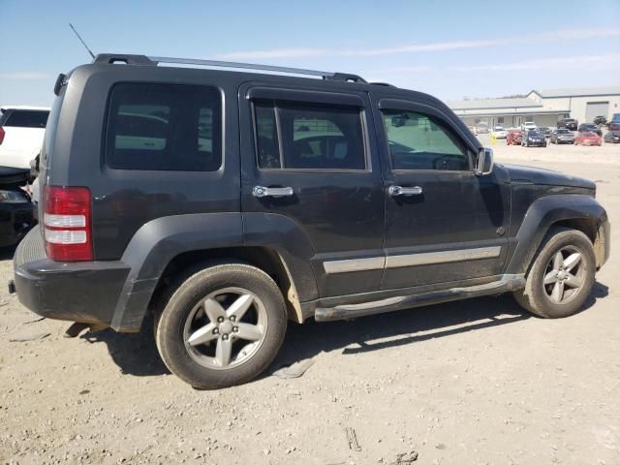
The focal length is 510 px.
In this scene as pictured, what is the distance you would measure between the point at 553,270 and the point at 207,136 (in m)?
3.24

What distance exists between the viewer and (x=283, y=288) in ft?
11.8

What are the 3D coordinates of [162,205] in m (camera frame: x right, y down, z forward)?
(-0.86, -0.15, 2.96)

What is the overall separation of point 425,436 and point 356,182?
165cm

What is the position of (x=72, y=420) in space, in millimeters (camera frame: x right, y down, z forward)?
(-1372, 1087, 2941)

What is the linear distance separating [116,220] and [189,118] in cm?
76

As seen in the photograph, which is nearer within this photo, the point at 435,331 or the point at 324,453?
the point at 324,453

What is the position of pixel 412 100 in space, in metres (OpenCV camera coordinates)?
(0.77, -0.99, 3.83)

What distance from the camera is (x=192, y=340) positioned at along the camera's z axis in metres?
3.19

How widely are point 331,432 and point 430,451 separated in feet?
1.79

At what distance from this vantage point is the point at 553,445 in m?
2.75

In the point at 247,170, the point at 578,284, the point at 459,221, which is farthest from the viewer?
the point at 578,284

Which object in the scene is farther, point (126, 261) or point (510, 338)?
point (510, 338)

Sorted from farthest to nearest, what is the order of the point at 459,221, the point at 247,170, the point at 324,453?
the point at 459,221 > the point at 247,170 > the point at 324,453

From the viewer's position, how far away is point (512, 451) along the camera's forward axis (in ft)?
8.87

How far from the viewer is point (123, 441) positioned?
277 cm

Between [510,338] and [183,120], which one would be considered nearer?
[183,120]

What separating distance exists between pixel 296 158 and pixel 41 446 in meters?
2.21

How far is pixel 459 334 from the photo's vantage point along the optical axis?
4.23 m

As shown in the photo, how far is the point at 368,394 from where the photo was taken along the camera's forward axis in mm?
3271

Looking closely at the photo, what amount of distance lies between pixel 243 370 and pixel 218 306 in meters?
0.47

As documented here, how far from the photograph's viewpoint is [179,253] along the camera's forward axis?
301 cm

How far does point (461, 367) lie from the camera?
364cm
